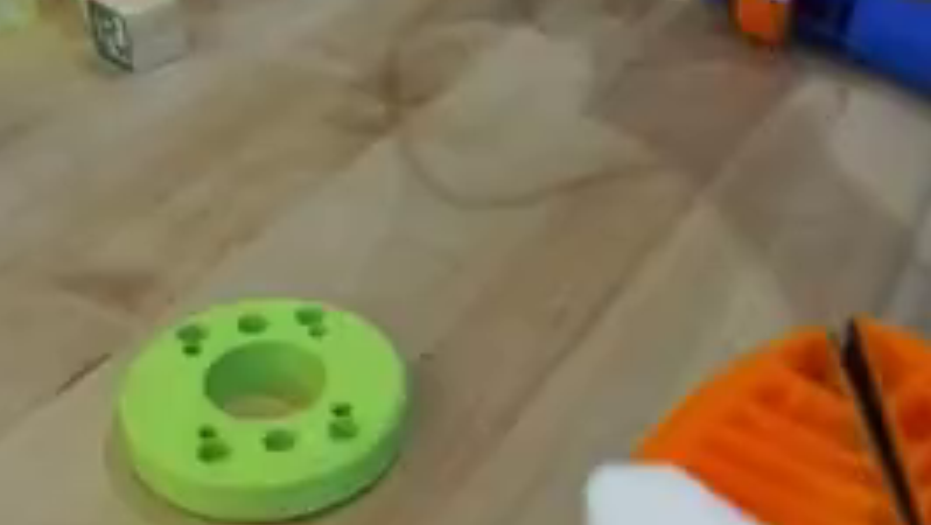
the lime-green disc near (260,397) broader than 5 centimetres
Yep
